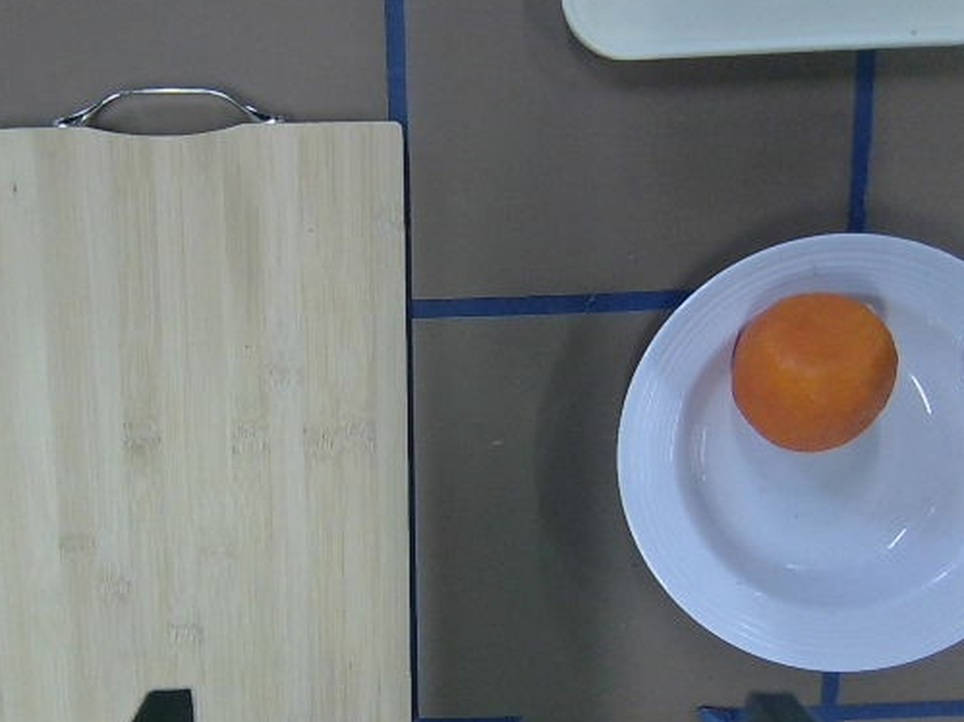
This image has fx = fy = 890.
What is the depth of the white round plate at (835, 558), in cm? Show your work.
True span ≈ 22.9 cm
Edges: (800, 240), (800, 666)
Apparent span = 666 - 240 = 426 px
Depth = focal length * true span / apparent span = 890 * 22.9 / 426 = 47.8 cm
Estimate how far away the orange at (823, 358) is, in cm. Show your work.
True span ≈ 7.8 cm
Edges: (754, 428), (870, 312)
Apparent span = sqrt((870 - 754)^2 + (428 - 312)^2) = 164 px
Depth = focal length * true span / apparent span = 890 * 7.8 / 164 = 42.3 cm
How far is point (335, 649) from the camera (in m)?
0.494
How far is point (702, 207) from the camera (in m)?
0.473
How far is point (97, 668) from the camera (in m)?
0.493
